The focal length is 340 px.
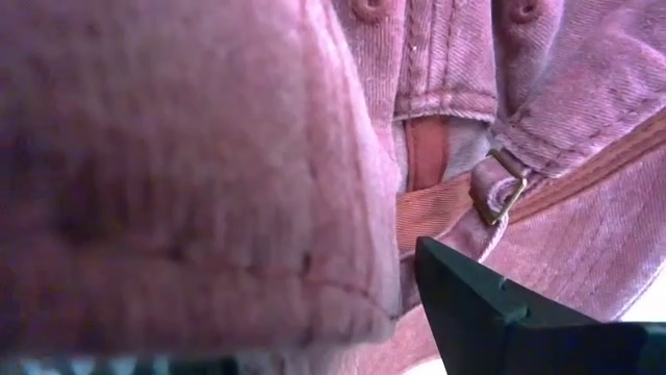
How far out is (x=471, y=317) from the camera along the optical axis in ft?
0.235

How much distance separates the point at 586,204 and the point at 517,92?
0.188 feet

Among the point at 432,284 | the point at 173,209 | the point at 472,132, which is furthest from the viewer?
the point at 472,132

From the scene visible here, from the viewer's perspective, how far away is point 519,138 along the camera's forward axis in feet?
0.397

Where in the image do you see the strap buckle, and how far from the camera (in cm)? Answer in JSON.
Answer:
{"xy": [503, 195], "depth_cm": 11.9}

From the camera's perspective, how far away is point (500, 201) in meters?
0.119

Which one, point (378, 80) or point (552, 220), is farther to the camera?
point (552, 220)

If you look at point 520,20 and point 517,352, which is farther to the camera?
point 520,20

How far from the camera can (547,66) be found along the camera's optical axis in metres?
0.121

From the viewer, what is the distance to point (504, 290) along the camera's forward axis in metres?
0.070

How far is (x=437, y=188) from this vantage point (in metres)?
0.121

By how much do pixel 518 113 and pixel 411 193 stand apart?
2.00 inches

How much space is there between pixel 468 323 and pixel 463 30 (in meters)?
0.088

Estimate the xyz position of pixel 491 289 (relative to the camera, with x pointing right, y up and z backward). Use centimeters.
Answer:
(3.3, -2.1, -7.1)

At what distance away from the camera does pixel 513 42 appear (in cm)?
12.0

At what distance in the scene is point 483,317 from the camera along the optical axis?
6.8 centimetres

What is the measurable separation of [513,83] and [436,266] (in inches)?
3.16

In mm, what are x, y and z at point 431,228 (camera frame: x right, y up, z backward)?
(34, -14, -121)
